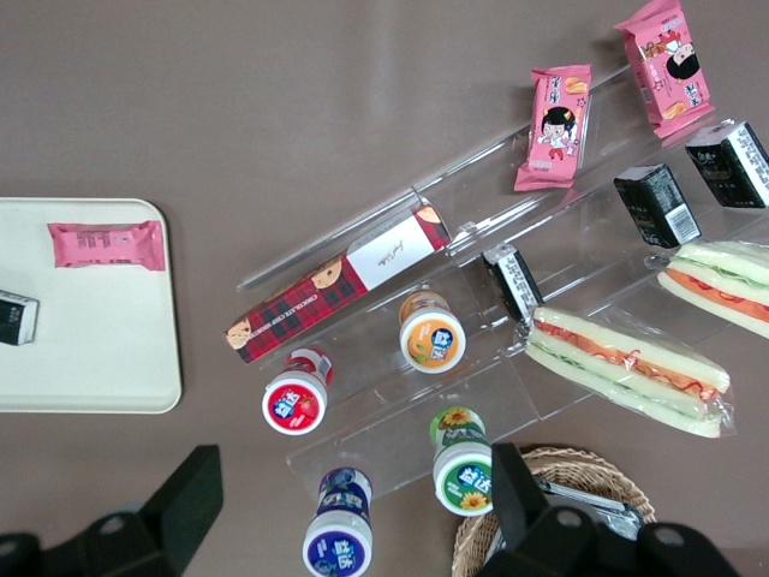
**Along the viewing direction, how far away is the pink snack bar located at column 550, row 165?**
roughly 459 millimeters

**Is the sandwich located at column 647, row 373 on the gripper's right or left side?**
right

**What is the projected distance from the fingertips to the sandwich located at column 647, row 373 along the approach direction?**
roughly 181 millimeters

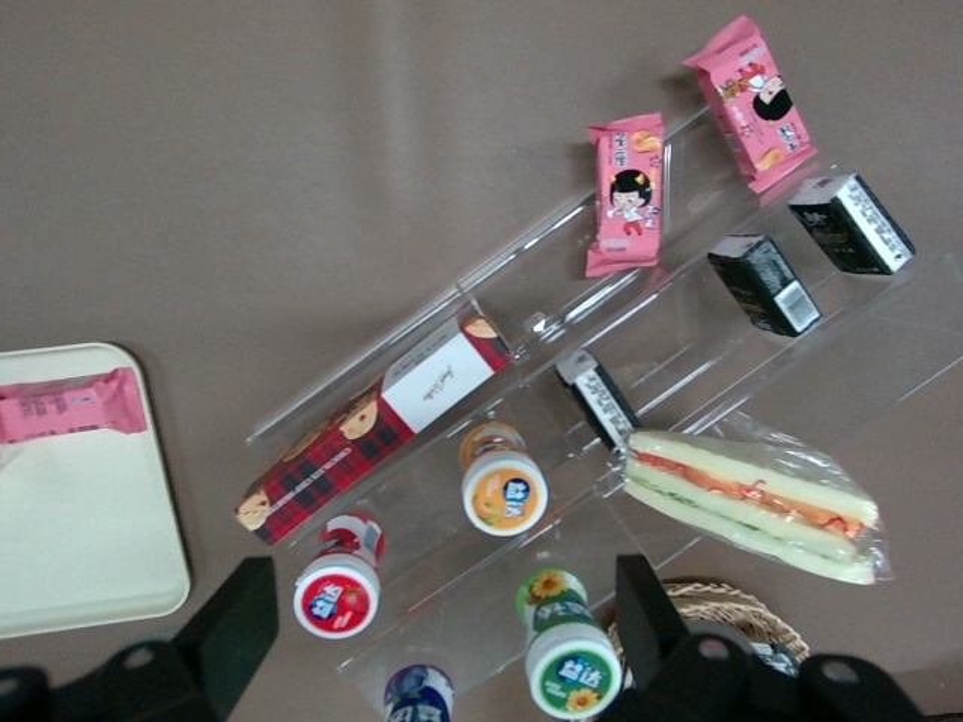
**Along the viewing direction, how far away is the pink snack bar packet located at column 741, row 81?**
roughly 435 millimeters

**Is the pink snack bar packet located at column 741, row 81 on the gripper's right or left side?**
right

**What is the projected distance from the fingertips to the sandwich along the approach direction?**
roughly 175 millimeters

